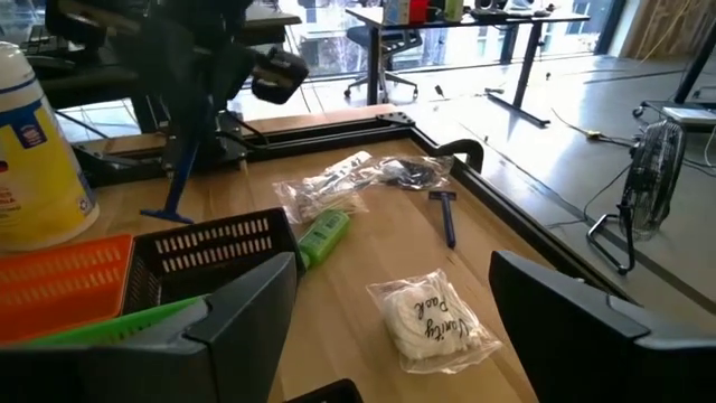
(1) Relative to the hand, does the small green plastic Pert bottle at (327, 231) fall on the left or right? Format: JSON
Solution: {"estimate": "left"}
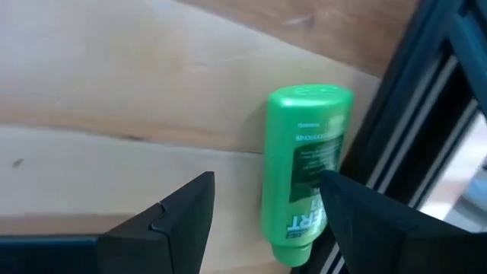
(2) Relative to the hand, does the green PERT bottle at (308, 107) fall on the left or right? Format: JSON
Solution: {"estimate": "right"}
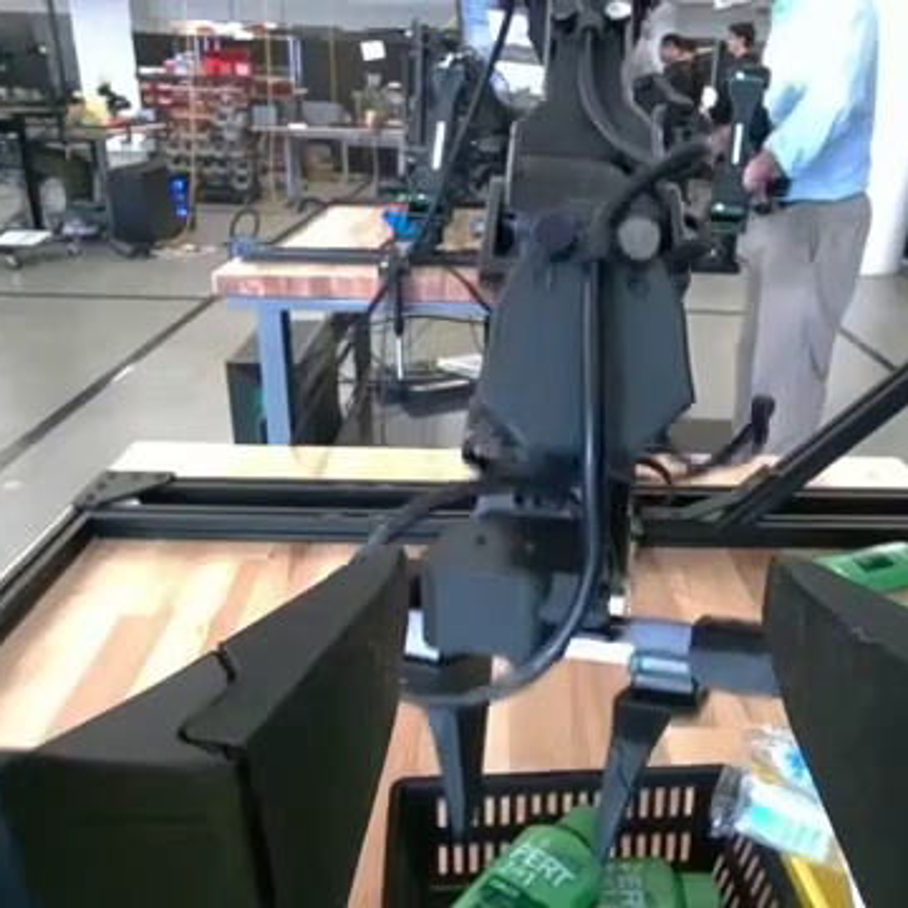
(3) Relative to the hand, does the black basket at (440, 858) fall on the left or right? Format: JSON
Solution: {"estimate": "left"}
